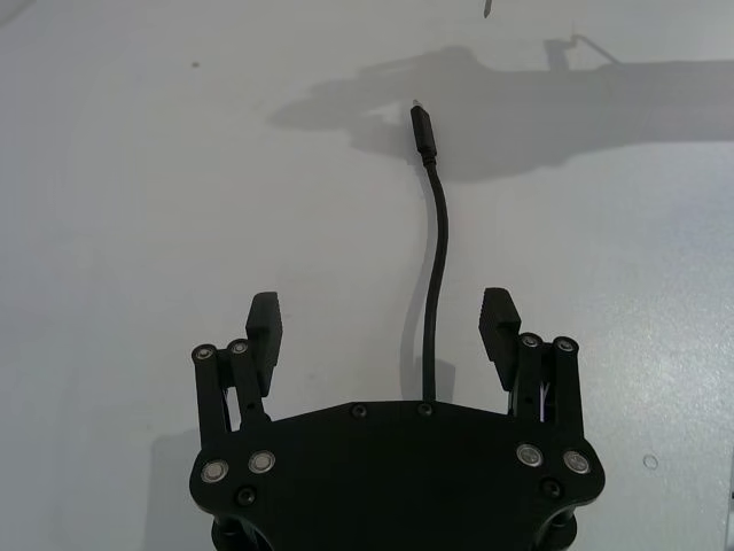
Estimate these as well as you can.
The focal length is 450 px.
The distance between the camera and the spot at [381, 17] comes out to 364mm.
The image puts the spot at [293, 499] at a depth of 90mm.
The range from the camera to the spot at [18, 465] is 188mm.
Between the spot at [174, 288] and the spot at [410, 55], the object deeper in the scene is the spot at [410, 55].
The estimated distance from the spot at [293, 499] to the spot at [349, 428] is 21mm.
